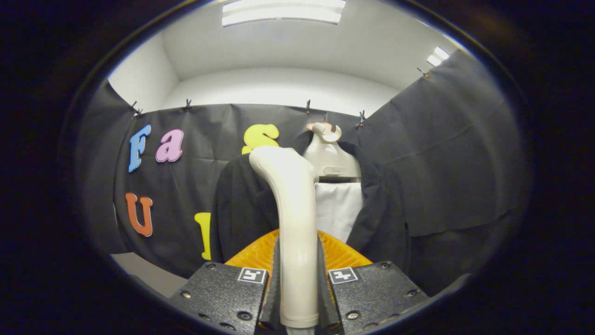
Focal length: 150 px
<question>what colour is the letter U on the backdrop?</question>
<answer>orange-red</answer>
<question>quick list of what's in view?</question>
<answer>Colourful letters on a dark curtain, a black jacket with a white shirt on a pale form, a curved cream-coloured object between the gripper jaws, and ceiling lights.</answer>
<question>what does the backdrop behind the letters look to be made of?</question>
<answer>It looks like dark fabric, clipped up along the top edge.</answer>
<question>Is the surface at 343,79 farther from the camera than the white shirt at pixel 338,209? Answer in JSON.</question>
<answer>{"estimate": true}</answer>
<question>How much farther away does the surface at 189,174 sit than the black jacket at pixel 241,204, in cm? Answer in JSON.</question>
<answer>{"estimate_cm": 37.2}</answer>
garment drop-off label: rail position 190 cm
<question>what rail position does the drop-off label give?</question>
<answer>190 cm</answer>
